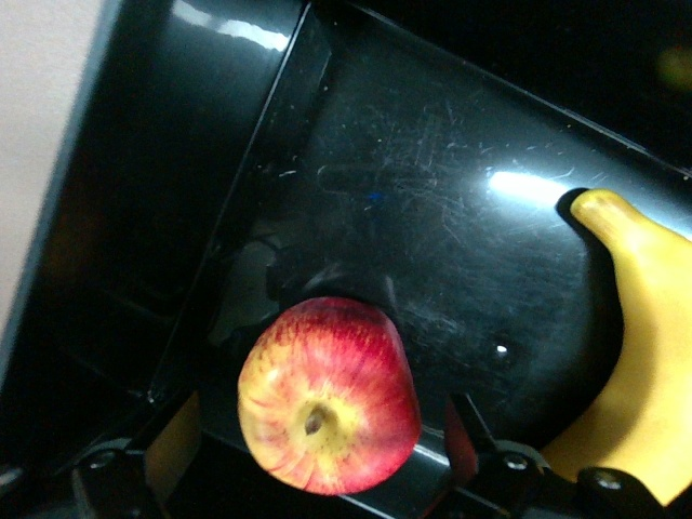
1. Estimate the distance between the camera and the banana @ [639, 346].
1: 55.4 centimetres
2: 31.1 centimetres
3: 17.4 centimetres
3
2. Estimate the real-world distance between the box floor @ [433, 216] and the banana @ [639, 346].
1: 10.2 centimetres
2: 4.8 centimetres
1
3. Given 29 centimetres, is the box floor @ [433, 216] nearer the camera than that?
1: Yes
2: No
1
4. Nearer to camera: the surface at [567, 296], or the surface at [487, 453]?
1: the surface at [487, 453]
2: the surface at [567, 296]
1
